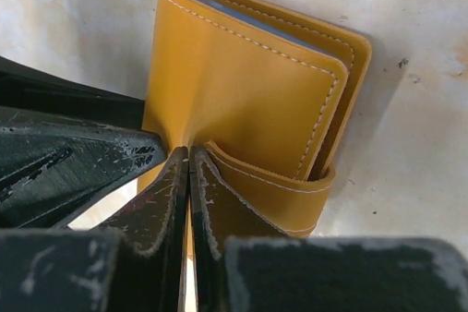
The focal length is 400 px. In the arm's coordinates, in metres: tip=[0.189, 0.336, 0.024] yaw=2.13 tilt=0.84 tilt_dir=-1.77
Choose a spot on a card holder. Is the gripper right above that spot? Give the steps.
Card holder: at (258, 68)
Spot straight below the gripper: (221, 138)
Gap right in the image ≈ 0.027 m
Gap up in the image ≈ 0.038 m
Image right, in the arm's axes = (cos(yaw), sin(yaw)) = (cos(2.13), sin(2.13)) = (-0.531, 0.848)
Image up, in the arm's axes = (-sin(yaw), cos(yaw)) = (-0.848, -0.531)
Move = gap right × image right + gap up × image up = 0.027 × (-0.531, 0.848) + 0.038 × (-0.848, -0.531) = (-0.047, 0.003) m
Target = tip + move = (0.189, 0.336) + (-0.047, 0.003) = (0.142, 0.339) m
Distance to move = √((-0.047)² + 0.003²) = 0.047 m
Lined up (within 0.02 m)? 0.047 ≥ 0.02, so no
